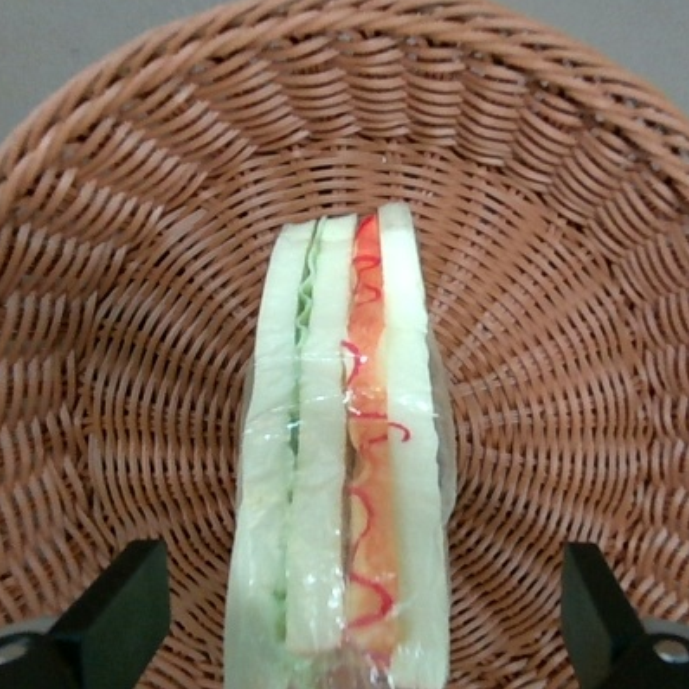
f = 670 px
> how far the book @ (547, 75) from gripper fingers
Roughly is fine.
not in view
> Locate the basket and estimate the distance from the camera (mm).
(641, 350), 255mm
